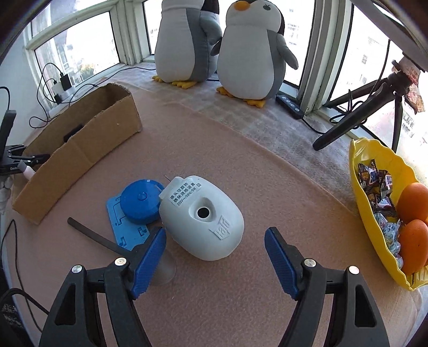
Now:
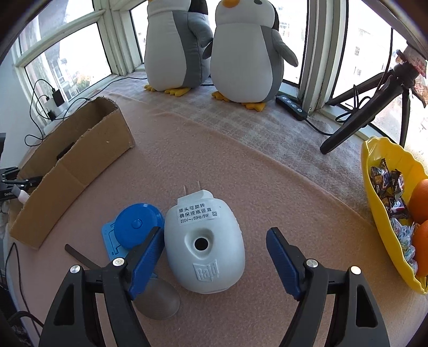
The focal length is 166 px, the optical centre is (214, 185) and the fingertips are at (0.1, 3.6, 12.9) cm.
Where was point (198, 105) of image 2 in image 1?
[203, 98]
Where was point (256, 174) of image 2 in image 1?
[252, 162]
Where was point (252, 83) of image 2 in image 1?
[255, 81]
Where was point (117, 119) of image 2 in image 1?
[129, 104]
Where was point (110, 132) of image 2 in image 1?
[121, 115]
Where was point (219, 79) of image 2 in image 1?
[225, 75]
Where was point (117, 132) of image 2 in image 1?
[128, 116]
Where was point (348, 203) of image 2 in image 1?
[336, 195]
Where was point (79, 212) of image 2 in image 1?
[85, 187]
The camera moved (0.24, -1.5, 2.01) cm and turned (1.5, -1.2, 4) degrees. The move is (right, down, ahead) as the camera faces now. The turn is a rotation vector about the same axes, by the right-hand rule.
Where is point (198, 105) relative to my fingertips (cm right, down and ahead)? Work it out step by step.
Match in image 1: (203, 98)
Lens distortion: too large to triangulate
Depth ≈ 27.3 cm
Right of the camera ≈ -3.0 cm
Down from the camera ≈ -14.4 cm
Offset = (right, down, depth) − fingertips = (-3.0, -14.4, 27.3) − (0.1, 3.6, 12.9) = (-3.1, -18.0, 14.4) cm
Between the fingers? no
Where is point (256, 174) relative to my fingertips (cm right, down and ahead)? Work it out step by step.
Match in image 1: (252, 162)
Lens distortion: too large to triangulate
Depth ≈ 17.5 cm
Right of the camera ≈ 4.6 cm
Down from the camera ≈ -1.2 cm
Offset = (right, down, depth) − fingertips = (4.6, -1.2, 17.5) − (0.1, 3.6, 12.9) = (4.5, -4.8, 4.6) cm
Between the fingers? no
